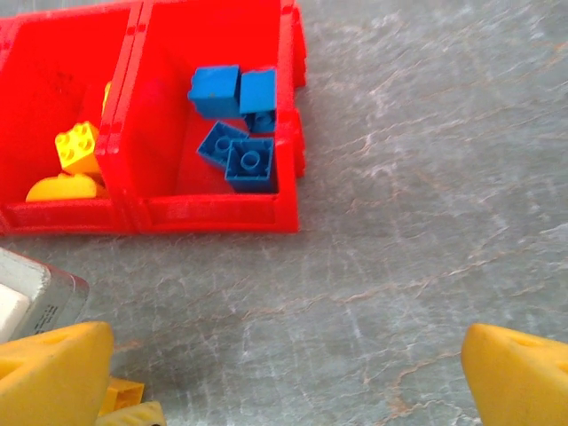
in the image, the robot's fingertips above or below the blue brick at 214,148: below
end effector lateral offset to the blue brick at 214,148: 6 centimetres left
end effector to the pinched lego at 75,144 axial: 21 centimetres
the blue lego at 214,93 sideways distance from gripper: 6 centimetres left
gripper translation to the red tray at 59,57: 21 centimetres left, 6 centimetres up, 28 centimetres forward
